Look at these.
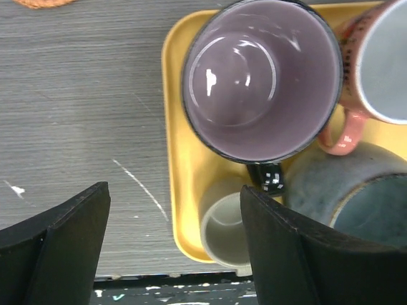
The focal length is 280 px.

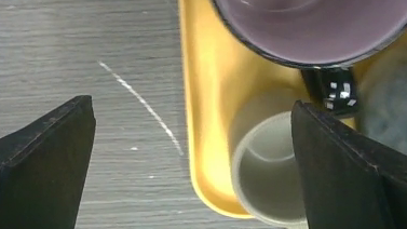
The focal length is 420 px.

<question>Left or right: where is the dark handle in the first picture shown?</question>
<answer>right</answer>
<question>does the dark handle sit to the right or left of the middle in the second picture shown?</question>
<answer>right</answer>
